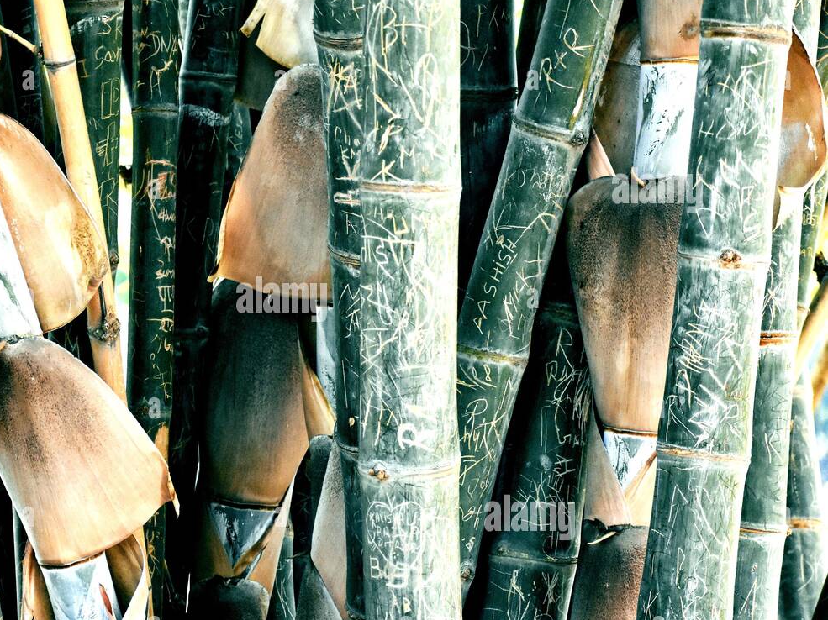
Question: Can you tell if the spot at pixel (190, 596) is closer to the camera than the spot at pixel (55, 279)? True or false?
Answer: false

Question: In three-dimensional space, how far apart are the dry brown husk at (281, 196) and the spot at pixel (560, 384) in meters?
Answer: 0.37 metres

Question: How far from the spot at pixel (190, 596) is the spot at pixel (55, 279) in meters?
Answer: 0.53 metres

Question: Checking: how far is the dry brown husk at (281, 196) from my camera right now in meters?
Answer: 1.92 metres

